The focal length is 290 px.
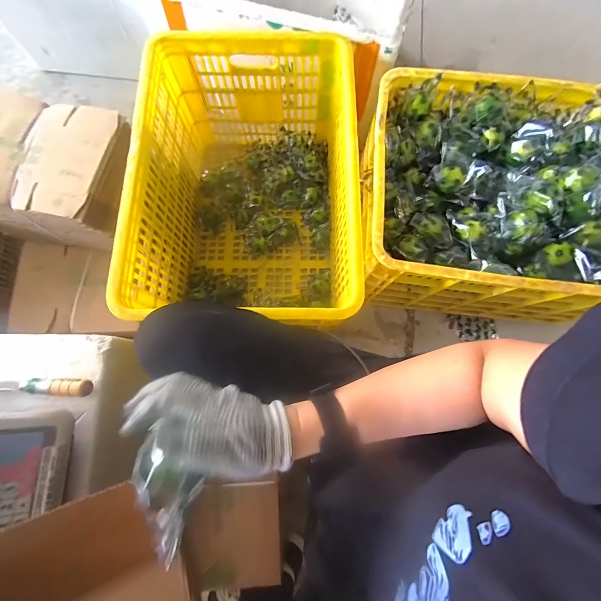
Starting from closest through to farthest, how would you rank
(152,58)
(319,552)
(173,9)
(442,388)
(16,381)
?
(442,388) → (319,552) → (16,381) → (152,58) → (173,9)

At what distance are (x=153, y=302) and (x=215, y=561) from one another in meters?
0.48

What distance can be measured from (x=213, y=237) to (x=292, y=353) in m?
0.53

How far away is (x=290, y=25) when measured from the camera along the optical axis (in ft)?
2.01

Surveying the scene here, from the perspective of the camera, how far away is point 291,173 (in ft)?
2.58

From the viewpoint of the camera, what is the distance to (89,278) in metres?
0.64

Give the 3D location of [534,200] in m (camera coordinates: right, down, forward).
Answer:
(0.406, -0.173, 0.504)

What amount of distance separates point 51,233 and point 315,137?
0.67 metres

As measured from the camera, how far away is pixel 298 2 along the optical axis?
895 mm

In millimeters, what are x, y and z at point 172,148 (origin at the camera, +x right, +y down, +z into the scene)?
(-292, -347, 664)

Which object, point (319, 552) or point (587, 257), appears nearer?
point (319, 552)

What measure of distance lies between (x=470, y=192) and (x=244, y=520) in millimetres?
755

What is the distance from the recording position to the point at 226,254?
0.79 meters

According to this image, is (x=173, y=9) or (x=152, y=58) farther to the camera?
(x=173, y=9)

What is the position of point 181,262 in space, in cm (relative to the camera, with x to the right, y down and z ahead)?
(-29.0, -9.2, 70.9)

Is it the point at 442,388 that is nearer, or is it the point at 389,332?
the point at 442,388

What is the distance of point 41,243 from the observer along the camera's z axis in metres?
0.63

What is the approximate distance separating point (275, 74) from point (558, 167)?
612 millimetres

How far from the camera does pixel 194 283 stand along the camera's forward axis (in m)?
0.74

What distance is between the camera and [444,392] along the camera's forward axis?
254 mm

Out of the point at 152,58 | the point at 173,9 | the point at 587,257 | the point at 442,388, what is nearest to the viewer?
the point at 442,388

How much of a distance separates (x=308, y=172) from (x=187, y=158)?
316 mm

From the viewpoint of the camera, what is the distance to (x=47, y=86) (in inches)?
36.34
